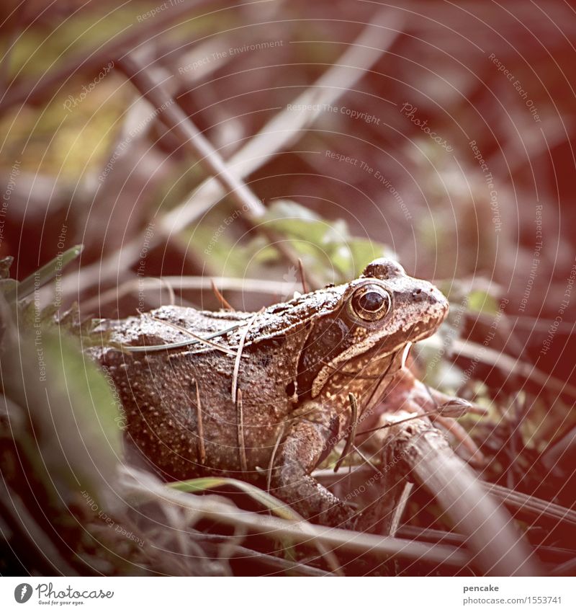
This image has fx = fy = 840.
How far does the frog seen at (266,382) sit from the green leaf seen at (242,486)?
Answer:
2.0 centimeters
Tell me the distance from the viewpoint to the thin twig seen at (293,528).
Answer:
14.9 centimeters
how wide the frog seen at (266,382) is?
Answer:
4.0 centimeters
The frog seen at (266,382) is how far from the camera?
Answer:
15.7 centimeters
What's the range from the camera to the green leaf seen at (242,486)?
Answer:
15.1 centimeters
